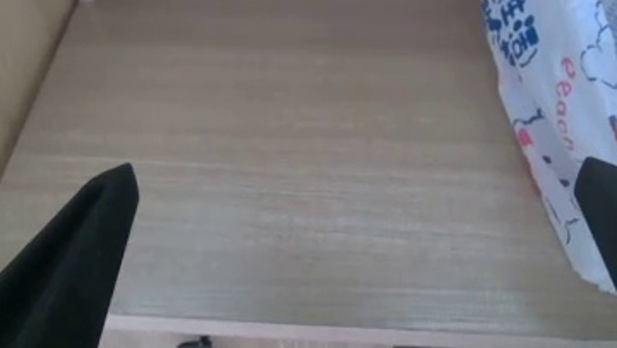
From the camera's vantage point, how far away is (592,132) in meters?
0.347

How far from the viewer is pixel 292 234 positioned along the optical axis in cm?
40.4

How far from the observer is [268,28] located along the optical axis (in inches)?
20.94

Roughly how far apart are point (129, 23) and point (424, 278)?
35.5 cm

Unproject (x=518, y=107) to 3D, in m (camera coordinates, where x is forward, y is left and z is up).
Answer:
(0.441, -0.158, 0.050)

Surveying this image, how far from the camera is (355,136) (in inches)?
17.99

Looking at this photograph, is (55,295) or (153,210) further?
(153,210)

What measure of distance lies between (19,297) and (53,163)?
0.382 m

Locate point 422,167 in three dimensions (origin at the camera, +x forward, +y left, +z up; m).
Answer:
(0.440, -0.086, 0.004)

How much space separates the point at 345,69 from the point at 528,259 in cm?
21.9

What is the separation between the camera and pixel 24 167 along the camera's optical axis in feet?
1.436

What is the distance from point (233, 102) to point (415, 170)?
15.9 centimetres

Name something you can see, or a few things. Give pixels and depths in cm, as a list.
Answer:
- shopping bag [559, 93]: 37.4 cm

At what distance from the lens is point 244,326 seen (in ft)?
1.212

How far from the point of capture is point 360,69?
0.502 meters

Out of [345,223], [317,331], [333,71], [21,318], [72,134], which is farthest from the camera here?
[333,71]

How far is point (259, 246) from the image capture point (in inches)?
15.67

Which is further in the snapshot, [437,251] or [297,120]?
[297,120]
